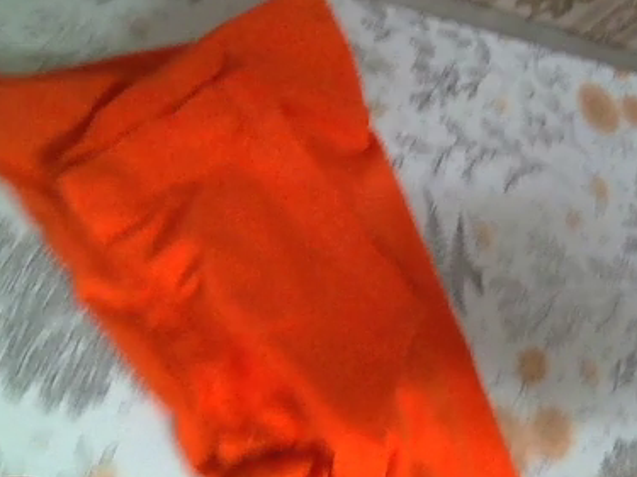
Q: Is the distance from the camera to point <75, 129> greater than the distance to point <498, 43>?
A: No.
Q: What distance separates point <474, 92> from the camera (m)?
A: 0.420 m.
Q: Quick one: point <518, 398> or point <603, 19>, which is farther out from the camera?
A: Point <603, 19>.
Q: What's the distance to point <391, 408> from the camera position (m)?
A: 0.300 m.
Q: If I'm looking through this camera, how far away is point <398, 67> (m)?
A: 0.398 m.
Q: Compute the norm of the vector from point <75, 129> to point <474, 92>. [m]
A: 0.247 m.
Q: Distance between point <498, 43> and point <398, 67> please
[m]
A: 0.092 m.
